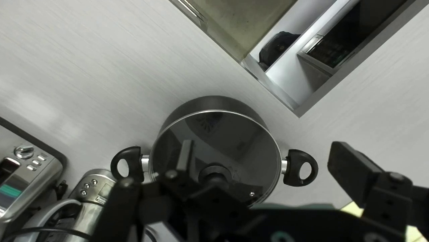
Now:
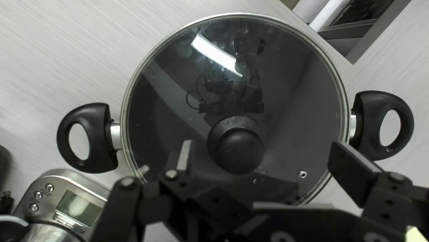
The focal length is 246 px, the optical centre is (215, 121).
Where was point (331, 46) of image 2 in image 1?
[284, 106]
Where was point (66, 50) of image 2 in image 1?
[108, 98]
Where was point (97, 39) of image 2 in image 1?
[129, 93]
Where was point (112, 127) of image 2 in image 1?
[142, 159]
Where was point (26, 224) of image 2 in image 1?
[80, 203]
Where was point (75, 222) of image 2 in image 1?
hidden
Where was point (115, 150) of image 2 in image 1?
[143, 171]
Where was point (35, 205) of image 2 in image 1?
[84, 191]
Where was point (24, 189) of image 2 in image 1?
[76, 180]
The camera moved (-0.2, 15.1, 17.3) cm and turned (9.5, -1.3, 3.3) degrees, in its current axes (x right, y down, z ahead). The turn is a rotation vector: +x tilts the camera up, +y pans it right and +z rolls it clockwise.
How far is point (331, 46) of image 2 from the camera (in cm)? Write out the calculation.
Match in image 1: (284, 106)
Lens distortion: small
With the camera's turn undone = (284, 106) rotated by (-9.5, 1.3, -3.3) degrees = (290, 143)
Disparity in y = 143 - 46 = 97 px
Pixels from centre = 143 - 121 = 22 px
Depth = (focal length * move down - pixels from centre * move ahead) / disparity = (246 * 15.1 - 22 * 17.3) / 97 = (3714.6 - 380.6) / 97 = 3334 / 97 = 34.4 cm
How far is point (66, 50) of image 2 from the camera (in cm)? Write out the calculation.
Match in image 1: (108, 98)
Lens distortion: small
With the camera's turn undone = (108, 98) rotated by (-9.5, 1.3, -3.3) degrees = (115, 145)
Disparity in y = 145 - 50 = 95 px
Pixels from centre = 145 - 121 = 24 px
Depth = (focal length * move down - pixels from centre * move ahead) / disparity = (246 * 15.1 - 24 * 17.3) / 95 = (3714.6 - 415.2) / 95 = 3299.4 / 95 = 34.7 cm
